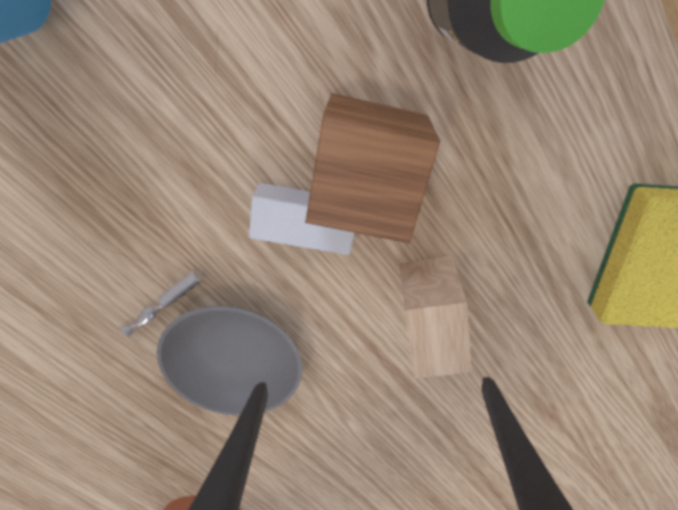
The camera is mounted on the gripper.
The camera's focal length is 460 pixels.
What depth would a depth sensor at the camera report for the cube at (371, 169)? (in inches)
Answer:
approximately 9.1 inches
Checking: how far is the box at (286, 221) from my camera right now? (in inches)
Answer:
approximately 11.3 inches
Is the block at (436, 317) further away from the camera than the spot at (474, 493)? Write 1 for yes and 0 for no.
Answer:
0
